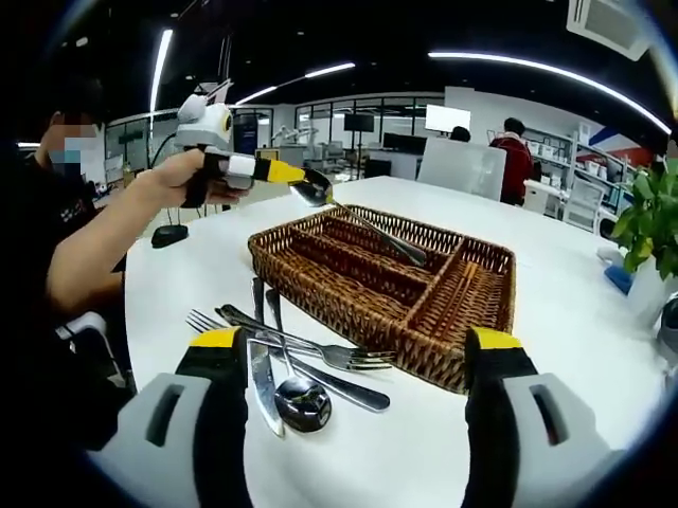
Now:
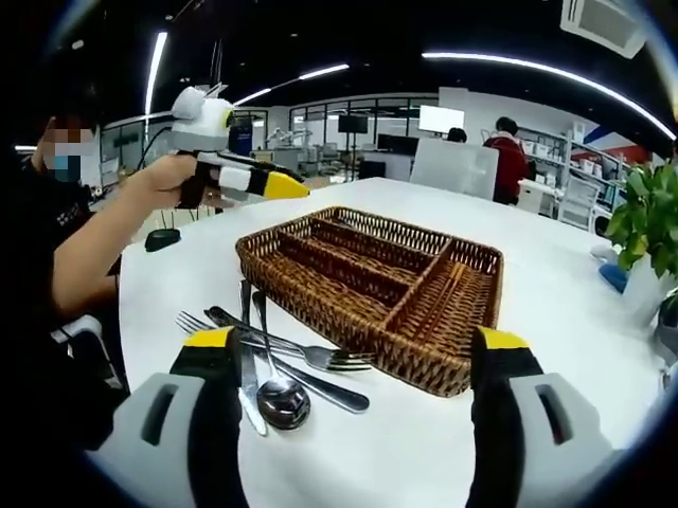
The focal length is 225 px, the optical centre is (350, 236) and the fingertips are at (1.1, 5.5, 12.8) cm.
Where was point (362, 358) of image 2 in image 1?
[380, 356]
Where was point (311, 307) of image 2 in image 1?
[329, 305]
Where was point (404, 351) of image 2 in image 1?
[425, 349]
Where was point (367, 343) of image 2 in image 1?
[387, 342]
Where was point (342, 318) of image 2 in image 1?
[362, 316]
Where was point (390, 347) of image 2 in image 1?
[411, 345]
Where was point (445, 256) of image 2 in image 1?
[458, 255]
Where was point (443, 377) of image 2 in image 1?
[462, 374]
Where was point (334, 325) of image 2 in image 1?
[352, 324]
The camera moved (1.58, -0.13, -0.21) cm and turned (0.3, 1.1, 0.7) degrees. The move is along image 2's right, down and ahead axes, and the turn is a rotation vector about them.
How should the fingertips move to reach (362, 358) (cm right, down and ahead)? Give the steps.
Same point in image 1: (380, 356)
Lens distortion: too large to triangulate
Estimated depth ~ 19.3 cm
Right of the camera ~ 1.1 cm
Down from the camera ~ 11.7 cm
Offset = (right, down, depth) - fingertips = (1.1, 11.7, 19.3) - (1.1, 5.5, 12.8) = (0.0, 6.2, 6.5) cm
Is that point where the fingertips would close? no
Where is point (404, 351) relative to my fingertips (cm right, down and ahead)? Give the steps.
Same point in image 1: (425, 349)
Lens distortion: too large to triangulate
Estimated depth ~ 16.1 cm
Right of the camera ~ 4.3 cm
Down from the camera ~ 9.3 cm
Offset = (right, down, depth) - fingertips = (4.3, 9.3, 16.1) - (1.1, 5.5, 12.8) = (3.2, 3.8, 3.3) cm
Is that point where the fingertips would close? no
